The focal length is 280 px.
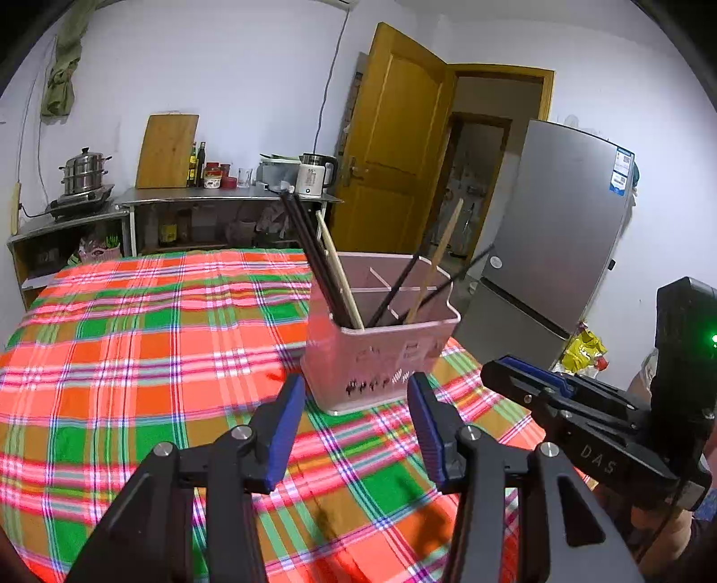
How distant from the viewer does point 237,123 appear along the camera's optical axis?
125.0cm

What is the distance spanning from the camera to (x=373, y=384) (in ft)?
0.929

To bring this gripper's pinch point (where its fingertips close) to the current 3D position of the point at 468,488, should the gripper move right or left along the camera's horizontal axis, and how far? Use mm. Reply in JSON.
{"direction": "right", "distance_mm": 29}

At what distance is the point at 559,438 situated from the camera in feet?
0.293

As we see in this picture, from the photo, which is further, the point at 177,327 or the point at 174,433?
the point at 177,327

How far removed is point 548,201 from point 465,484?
113.6 centimetres

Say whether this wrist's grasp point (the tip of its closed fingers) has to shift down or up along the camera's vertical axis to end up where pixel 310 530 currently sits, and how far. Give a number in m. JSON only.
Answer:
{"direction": "down", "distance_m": 0.138}

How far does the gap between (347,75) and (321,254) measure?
1984mm

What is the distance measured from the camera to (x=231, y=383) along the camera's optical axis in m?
0.275

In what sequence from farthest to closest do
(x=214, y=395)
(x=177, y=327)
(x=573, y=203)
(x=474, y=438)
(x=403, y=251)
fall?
1. (x=403, y=251)
2. (x=573, y=203)
3. (x=177, y=327)
4. (x=214, y=395)
5. (x=474, y=438)

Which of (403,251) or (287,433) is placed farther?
(403,251)

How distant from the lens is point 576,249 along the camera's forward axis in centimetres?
75.7

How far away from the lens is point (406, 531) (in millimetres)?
169

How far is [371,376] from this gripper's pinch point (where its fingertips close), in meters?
0.147

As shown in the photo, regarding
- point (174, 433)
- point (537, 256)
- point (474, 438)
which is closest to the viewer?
point (474, 438)

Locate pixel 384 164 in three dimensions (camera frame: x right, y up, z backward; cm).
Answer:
(19.2, 91.7, -158.6)

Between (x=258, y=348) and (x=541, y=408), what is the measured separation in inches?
12.30

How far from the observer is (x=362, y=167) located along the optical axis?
1503mm

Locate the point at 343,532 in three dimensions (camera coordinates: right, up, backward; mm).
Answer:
(-9, -176, -164)

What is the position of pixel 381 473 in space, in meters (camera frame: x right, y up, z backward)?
(0.025, -0.152, -0.222)

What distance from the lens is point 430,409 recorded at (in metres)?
0.092

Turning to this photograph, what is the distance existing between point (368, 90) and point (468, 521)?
176.8cm

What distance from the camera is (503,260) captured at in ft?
3.365

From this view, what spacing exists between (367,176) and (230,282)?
1.394 meters

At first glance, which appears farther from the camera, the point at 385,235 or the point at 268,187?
the point at 385,235

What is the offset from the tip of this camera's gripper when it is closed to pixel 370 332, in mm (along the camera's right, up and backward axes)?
(14, 14, -100)

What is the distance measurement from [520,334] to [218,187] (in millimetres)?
1654
